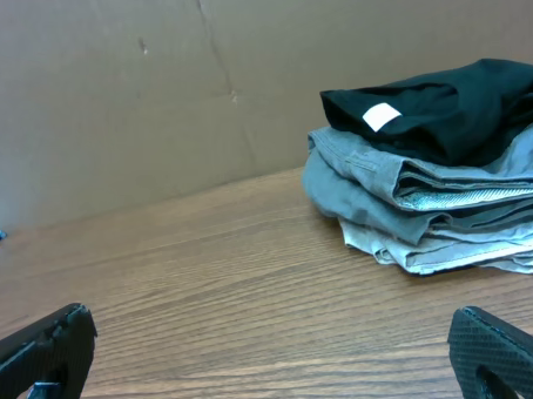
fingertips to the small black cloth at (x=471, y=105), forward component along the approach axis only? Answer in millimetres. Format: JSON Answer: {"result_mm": 275}
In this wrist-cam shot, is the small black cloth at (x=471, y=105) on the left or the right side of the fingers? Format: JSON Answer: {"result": "right"}
